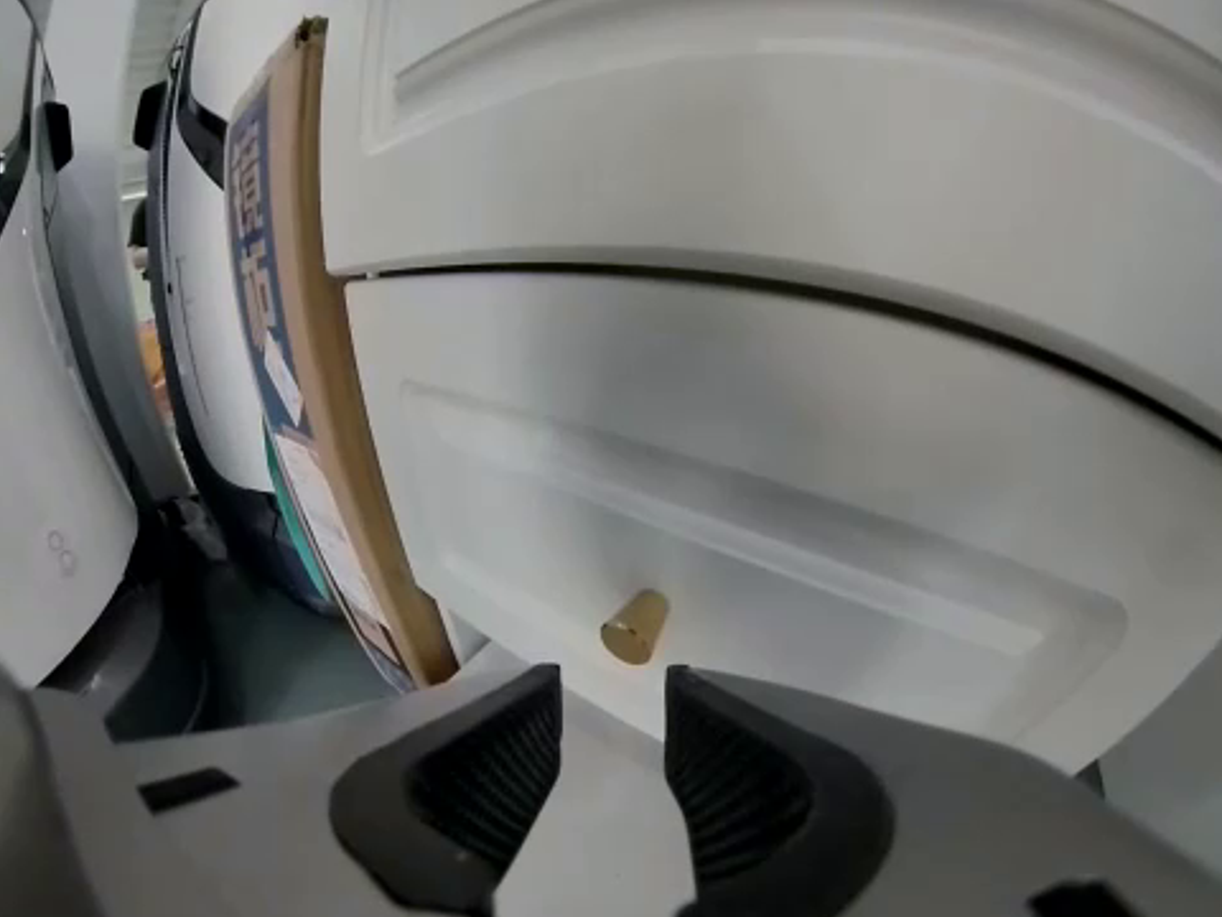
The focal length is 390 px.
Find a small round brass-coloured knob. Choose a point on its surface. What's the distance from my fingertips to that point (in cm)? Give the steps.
Where the fingertips would meet: pixel (589, 668), depth ≈ 10.7 cm
Small round brass-coloured knob: pixel (632, 625), depth ≈ 12.5 cm
Ahead = object depth − fingertip depth = 12.5 − 10.7 = 1.8 cm
Right of the fingertips ≈ 1.3 cm
Down from the fingertips ≈ -0.6 cm
Distance = √(ahead² + right² + down²) = √(1.8² + 1.3² + (-0.6)²) = 2.3 cm
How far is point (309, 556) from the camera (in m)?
0.372
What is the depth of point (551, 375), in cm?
11.9
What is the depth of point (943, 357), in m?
0.062
